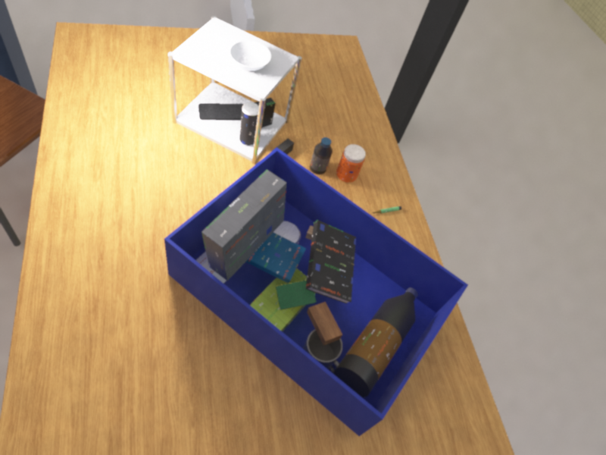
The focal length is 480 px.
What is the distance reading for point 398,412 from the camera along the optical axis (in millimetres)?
1132

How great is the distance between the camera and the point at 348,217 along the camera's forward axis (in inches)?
50.20

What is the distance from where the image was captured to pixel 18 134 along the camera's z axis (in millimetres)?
1785

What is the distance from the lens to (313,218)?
137.5 cm

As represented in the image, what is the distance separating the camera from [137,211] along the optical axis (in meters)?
1.306

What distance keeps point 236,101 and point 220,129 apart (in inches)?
5.42

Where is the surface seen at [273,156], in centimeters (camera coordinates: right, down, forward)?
(-7.8, -19.0, 129.5)

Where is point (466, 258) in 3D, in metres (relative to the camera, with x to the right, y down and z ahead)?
(0.816, 0.157, 2.415)

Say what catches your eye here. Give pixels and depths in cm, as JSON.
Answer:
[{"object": "bottle", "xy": [321, 156], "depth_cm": 142.7}, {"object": "sponge", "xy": [294, 295], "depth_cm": 112.8}, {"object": "book", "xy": [331, 262], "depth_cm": 116.1}, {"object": "jar", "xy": [351, 163], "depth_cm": 142.1}]

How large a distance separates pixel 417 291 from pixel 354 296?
16.9 centimetres

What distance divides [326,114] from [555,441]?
1614mm

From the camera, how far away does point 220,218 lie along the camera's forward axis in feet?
3.296

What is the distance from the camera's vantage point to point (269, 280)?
4.127 feet

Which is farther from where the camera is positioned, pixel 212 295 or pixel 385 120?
pixel 385 120

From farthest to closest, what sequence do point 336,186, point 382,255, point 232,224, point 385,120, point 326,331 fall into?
point 385,120 → point 336,186 → point 382,255 → point 326,331 → point 232,224

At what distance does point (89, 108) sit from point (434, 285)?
1141 millimetres

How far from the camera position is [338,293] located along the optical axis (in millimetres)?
1141

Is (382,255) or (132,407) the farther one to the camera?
(382,255)
